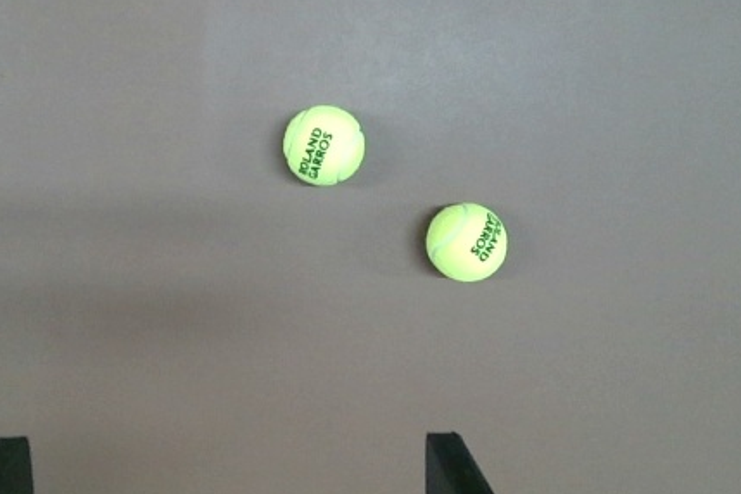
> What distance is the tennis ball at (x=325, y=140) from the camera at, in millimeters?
543 millimeters
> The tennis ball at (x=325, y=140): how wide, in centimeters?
6.6 centimeters
